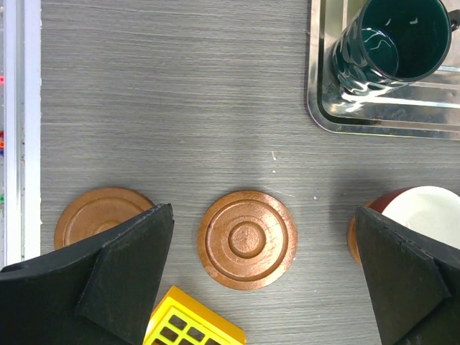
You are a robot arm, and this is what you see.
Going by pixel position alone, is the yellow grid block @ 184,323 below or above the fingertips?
Below
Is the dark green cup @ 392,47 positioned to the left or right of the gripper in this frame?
Right
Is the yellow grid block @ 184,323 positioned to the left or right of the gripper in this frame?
Left
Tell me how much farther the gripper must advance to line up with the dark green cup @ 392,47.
About 10.0 inches
